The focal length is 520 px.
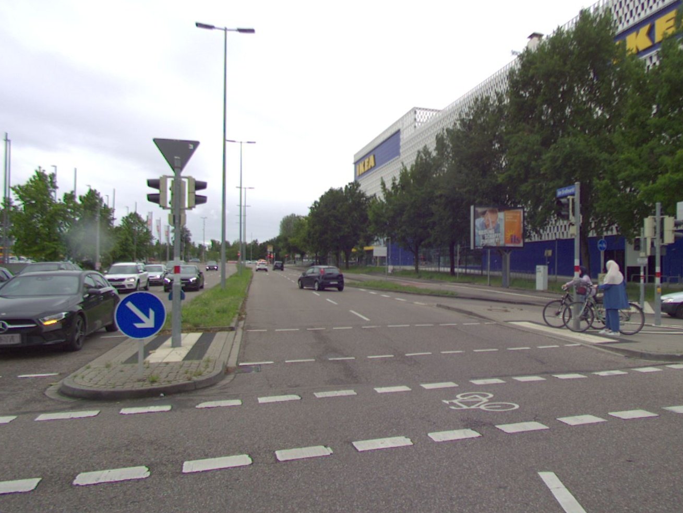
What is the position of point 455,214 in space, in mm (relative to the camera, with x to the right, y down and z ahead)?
(12023, -4275, 53518)

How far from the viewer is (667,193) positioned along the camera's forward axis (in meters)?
23.7

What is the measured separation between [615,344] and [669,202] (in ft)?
64.4

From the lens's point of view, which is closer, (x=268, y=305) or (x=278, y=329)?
(x=278, y=329)

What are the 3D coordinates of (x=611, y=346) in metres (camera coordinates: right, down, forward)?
(5.27, 1.70, 9.66)

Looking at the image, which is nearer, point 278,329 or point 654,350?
point 654,350

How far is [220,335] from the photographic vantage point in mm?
11857

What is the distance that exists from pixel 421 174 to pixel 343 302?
39886 mm

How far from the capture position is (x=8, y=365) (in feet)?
28.7

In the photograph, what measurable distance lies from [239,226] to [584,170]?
98.5ft

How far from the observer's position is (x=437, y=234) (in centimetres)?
5739

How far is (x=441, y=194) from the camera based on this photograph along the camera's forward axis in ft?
150

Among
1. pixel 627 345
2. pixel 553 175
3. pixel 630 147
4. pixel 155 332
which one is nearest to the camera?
pixel 155 332

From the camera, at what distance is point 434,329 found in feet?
42.1

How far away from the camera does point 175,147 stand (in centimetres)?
1038

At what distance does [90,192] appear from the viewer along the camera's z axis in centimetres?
7069

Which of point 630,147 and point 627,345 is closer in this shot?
point 627,345

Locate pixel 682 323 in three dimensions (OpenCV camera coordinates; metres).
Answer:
(11.17, 2.12, 15.97)

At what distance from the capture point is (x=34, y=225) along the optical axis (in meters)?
53.7

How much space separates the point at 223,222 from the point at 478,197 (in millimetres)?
25553

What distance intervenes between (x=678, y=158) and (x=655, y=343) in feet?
55.8

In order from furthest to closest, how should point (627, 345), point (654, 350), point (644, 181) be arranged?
point (644, 181) → point (627, 345) → point (654, 350)

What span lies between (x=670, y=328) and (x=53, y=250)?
179 feet
